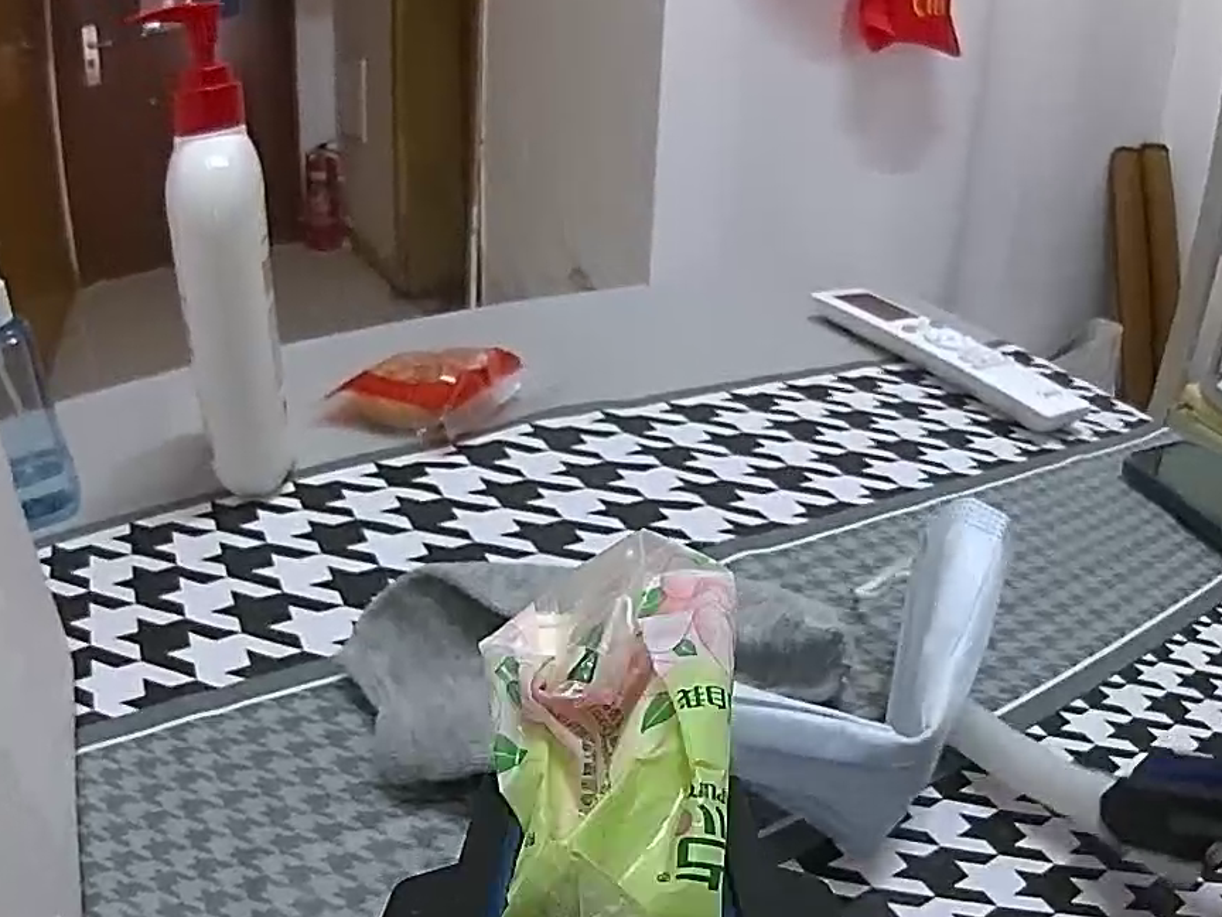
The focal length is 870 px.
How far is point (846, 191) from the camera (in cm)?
149.4
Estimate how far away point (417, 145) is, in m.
2.51
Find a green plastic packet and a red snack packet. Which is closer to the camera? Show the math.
Green plastic packet: at (613, 681), depth ≈ 11.6 cm
Red snack packet: at (456, 387), depth ≈ 37.4 cm
Comparison: 11.6 < 37.4
Closer: green plastic packet
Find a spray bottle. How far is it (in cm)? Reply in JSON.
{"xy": [219, 234], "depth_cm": 27.6}
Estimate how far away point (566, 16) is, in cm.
142.1
